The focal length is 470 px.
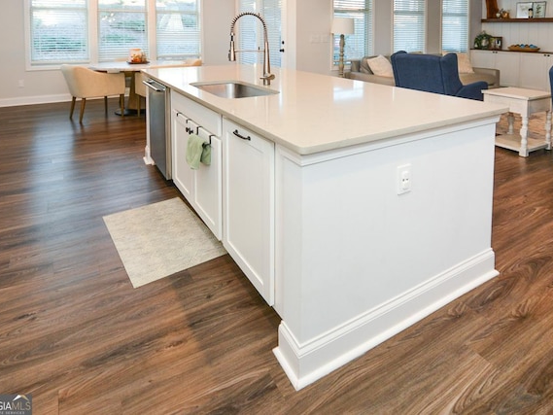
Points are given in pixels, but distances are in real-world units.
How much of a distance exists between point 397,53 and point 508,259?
12.5ft

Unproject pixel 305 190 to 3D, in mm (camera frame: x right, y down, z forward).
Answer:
(97, -58, 1550)

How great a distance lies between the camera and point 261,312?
211cm

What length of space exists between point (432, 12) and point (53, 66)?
23.0 ft

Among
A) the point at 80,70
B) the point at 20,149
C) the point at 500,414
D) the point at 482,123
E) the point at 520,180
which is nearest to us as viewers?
the point at 500,414

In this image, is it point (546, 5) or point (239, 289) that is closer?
point (239, 289)

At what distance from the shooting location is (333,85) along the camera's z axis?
2.90 metres

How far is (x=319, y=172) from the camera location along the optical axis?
61.6 inches

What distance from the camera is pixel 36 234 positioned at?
2.92 m

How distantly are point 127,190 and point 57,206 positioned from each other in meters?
0.54

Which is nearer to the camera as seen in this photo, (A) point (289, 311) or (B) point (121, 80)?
(A) point (289, 311)

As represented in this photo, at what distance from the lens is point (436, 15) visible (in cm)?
903

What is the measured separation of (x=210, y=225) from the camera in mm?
2633

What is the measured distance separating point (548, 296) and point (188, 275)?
1.77 m

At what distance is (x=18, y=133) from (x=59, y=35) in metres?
3.01

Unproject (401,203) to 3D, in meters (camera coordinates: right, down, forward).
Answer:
(0.50, -0.02, 1.87)

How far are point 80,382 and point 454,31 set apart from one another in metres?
9.70

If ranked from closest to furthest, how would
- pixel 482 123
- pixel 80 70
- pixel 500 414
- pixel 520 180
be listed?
1. pixel 500 414
2. pixel 482 123
3. pixel 520 180
4. pixel 80 70

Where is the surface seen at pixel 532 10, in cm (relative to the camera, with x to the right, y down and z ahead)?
(475, -367, 860)

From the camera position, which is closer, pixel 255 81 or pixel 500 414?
pixel 500 414

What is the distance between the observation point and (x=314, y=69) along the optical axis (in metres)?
7.81

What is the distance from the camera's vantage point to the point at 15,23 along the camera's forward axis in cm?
752

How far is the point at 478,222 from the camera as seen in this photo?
2.26 metres
